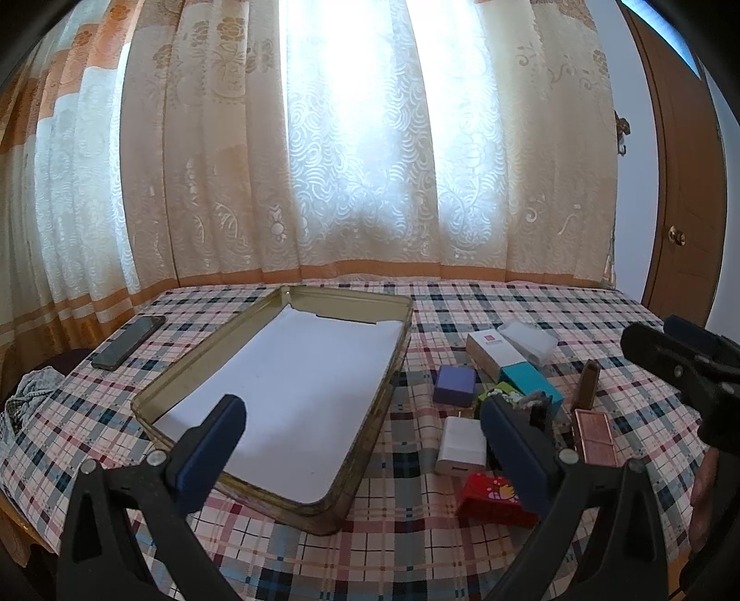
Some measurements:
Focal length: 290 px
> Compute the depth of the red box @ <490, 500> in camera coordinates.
0.133 m.
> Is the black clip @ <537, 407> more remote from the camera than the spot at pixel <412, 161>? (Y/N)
N.
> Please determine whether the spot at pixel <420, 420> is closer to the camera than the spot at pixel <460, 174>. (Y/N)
Y.
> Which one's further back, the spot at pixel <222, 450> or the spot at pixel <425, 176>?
The spot at pixel <425, 176>.
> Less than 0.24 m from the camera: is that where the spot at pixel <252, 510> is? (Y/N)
Y.
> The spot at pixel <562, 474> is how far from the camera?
0.053 m.
